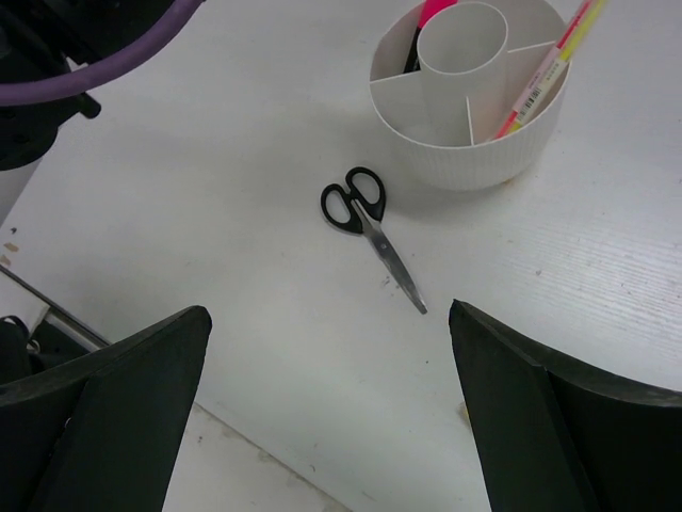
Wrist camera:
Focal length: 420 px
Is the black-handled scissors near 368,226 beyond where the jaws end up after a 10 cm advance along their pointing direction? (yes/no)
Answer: yes
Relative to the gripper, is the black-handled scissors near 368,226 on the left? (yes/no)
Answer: no
